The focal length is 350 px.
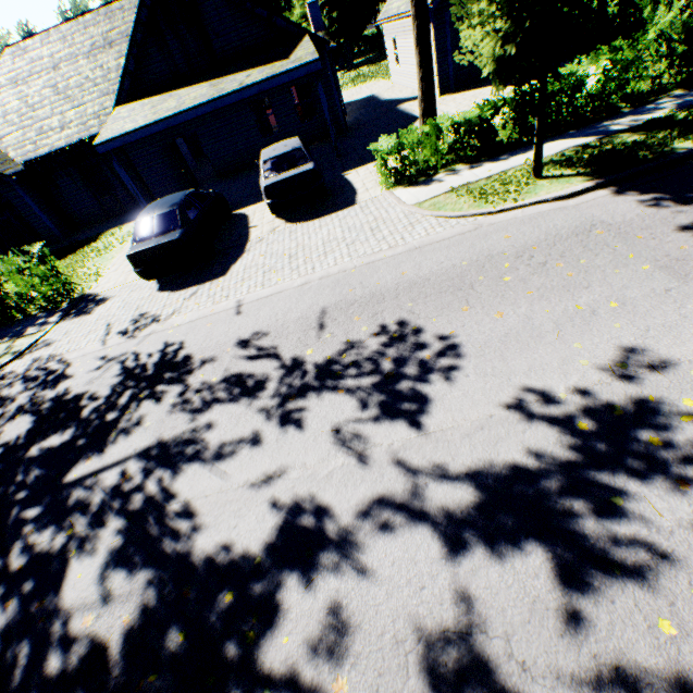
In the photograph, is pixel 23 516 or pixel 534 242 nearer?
pixel 23 516

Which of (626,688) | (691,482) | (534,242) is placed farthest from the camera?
(534,242)

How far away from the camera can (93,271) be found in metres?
12.8

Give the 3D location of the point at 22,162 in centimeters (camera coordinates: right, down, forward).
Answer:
(-1536, -872, 1652)

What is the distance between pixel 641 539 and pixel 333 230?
829cm

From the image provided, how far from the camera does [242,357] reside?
20.8 ft

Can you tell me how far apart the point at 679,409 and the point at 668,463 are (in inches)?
26.8

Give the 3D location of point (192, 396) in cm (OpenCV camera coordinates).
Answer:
(-263, 85, 595)

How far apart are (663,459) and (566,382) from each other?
1132 mm

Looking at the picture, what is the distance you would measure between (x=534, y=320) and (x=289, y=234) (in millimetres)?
7097

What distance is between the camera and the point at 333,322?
20.6 feet

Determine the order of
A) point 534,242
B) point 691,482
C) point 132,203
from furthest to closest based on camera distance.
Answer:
point 132,203 → point 534,242 → point 691,482

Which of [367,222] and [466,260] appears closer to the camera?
[466,260]

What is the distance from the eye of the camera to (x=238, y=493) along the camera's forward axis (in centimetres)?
434

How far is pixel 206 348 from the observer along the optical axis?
22.6ft

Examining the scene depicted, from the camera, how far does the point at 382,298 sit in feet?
21.0

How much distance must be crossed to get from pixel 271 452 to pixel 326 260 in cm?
486

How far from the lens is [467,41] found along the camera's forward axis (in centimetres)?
652

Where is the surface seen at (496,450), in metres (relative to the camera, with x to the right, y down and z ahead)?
(1.64, 1.14, 3.80)

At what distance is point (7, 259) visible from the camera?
992cm

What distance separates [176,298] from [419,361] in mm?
6712

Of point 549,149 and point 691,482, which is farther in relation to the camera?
point 549,149

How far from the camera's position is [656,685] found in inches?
92.8
